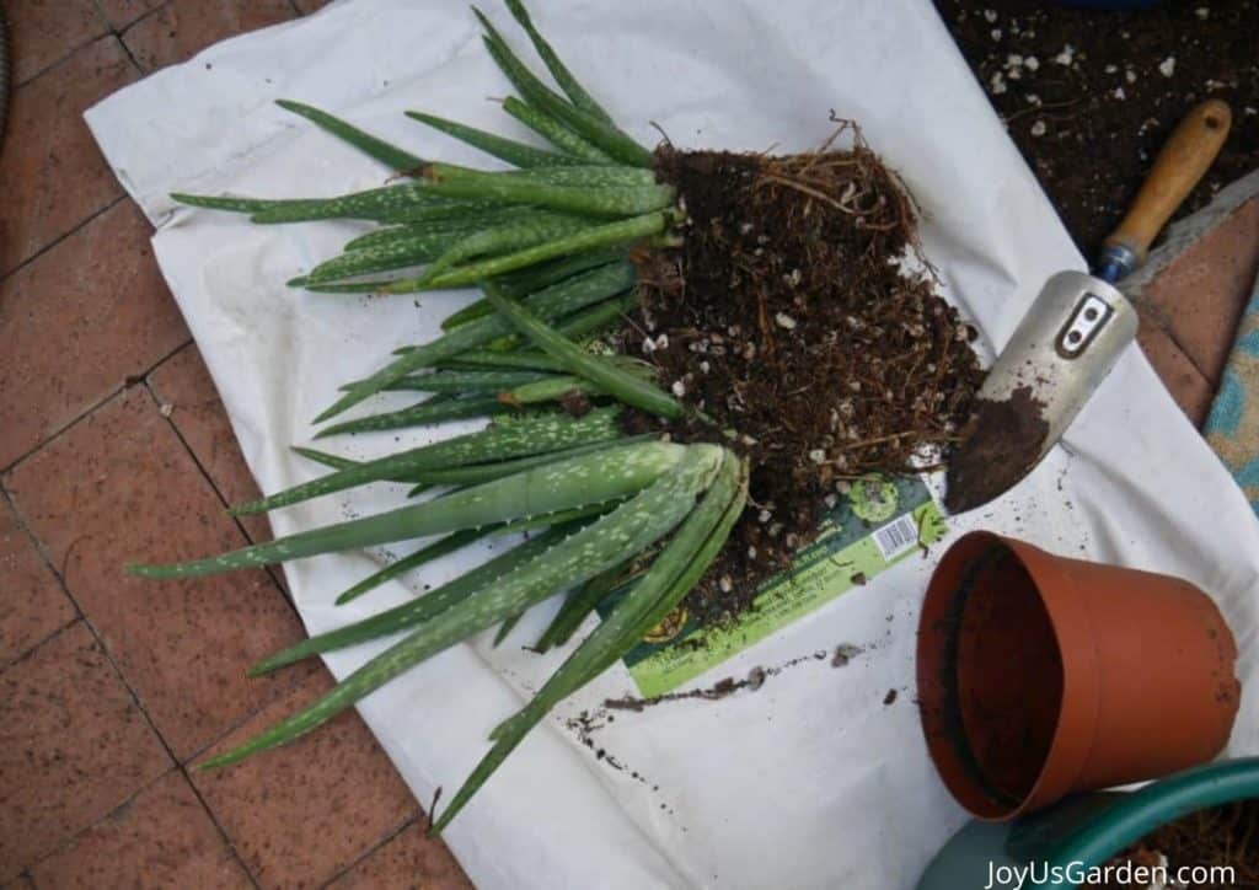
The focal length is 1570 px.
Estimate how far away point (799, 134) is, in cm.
103.0
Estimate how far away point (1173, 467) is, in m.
0.99
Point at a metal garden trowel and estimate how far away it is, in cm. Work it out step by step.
Pixel: (1072, 330)
Endpoints: (955, 511), (1223, 103)
Span in pixels = √((1223 − 955)² + (511 − 103)²) = 488 px
Physical span ≈ 30.0 cm
Distance = focal length × physical span ÷ span in pixels = 1570 × 30.0 ÷ 488 = 96.5 cm
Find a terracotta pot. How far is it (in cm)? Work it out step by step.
Pixel: (1064, 675)
Endpoints: (919, 668), (1241, 687)
Span in pixels = √((1241 − 919)² + (687 − 668)²) = 323 px
Physical span ≈ 18.6 cm
Distance = focal length × physical span ÷ span in pixels = 1570 × 18.6 ÷ 323 = 90.4 cm
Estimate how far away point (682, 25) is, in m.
1.03
